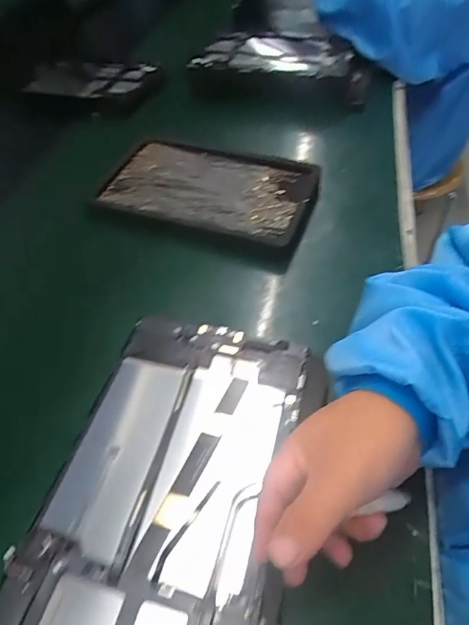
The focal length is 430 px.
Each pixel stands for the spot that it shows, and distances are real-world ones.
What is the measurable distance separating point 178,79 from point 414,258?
1.504 feet

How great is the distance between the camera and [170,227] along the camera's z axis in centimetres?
45.0

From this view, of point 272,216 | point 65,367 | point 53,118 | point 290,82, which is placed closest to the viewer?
point 272,216

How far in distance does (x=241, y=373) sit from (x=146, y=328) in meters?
0.09

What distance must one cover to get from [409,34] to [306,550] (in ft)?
2.49

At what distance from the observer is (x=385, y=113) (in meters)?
0.63

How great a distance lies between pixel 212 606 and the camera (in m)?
0.24

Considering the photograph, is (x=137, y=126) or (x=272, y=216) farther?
(x=137, y=126)

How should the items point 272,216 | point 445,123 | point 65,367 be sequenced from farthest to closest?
point 445,123 → point 65,367 → point 272,216

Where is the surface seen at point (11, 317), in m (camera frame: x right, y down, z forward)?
(-0.273, 0.006, 0.520)

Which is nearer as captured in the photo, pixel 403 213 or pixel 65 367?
pixel 403 213

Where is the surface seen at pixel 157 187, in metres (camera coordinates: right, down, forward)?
(-0.091, -0.149, 0.504)

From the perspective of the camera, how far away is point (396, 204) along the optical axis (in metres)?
0.50

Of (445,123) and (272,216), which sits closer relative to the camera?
(272,216)

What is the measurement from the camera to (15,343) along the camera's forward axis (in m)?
0.54

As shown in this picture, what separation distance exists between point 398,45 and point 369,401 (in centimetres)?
67.1

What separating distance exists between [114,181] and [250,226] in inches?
7.45

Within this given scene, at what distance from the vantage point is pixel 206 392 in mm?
323

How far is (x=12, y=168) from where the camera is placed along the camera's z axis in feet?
2.62

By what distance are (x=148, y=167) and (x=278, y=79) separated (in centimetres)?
26.2

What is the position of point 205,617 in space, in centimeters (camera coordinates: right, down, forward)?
(-1.6, 16.8, 23.5)

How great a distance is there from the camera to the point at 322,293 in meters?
0.42

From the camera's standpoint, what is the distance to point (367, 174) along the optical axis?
21.41 inches
